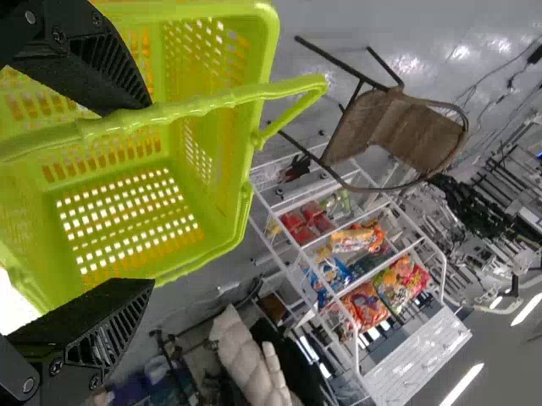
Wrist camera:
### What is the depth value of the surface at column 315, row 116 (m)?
Its depth is about 2.05 metres.

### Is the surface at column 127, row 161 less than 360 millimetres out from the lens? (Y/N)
N

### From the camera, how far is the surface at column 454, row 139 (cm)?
Estimated at 159 centimetres.

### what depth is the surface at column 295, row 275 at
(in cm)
About 176 centimetres.

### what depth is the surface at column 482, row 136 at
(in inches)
About 190 inches from the camera.

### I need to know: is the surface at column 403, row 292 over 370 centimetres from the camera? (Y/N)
N

